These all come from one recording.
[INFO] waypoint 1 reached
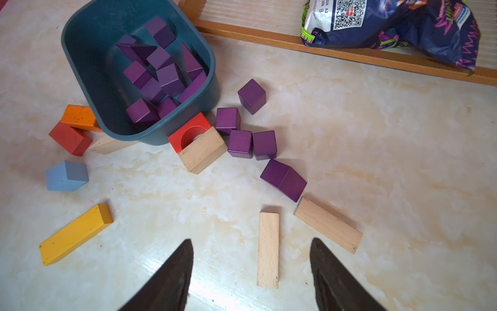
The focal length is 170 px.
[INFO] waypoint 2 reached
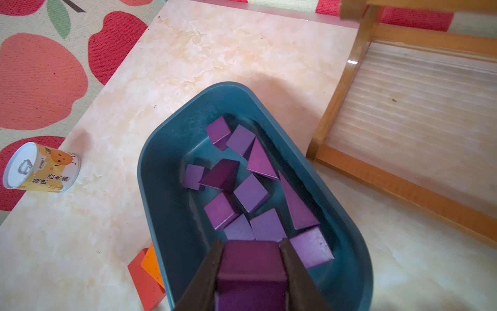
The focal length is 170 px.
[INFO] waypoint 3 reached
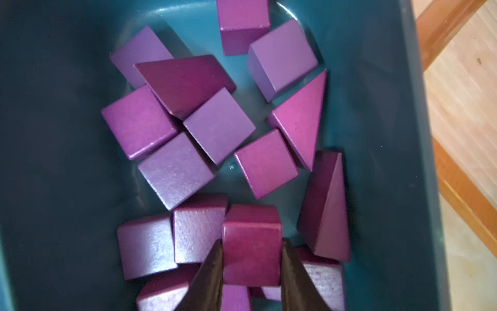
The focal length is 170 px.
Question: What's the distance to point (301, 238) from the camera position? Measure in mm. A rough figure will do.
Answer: 133

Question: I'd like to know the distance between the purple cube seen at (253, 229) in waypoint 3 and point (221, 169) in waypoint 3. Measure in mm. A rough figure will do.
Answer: 53

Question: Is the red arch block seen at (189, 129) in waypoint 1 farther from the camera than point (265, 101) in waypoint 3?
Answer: yes

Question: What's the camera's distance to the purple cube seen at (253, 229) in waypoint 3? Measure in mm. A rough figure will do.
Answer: 84

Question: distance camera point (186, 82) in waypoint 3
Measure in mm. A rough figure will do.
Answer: 101

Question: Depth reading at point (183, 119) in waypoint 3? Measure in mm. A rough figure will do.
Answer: 96

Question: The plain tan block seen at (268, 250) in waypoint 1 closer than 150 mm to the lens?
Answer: no

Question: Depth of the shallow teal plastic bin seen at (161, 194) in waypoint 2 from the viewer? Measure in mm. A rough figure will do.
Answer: 209

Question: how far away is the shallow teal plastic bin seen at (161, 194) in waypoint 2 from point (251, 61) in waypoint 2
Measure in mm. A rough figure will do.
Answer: 234

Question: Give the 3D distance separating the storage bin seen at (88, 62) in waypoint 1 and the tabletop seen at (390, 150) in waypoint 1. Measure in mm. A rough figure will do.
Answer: 461

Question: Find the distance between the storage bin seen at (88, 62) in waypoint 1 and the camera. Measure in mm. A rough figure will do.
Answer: 271

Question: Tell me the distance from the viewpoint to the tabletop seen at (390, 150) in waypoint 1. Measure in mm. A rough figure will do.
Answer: 234

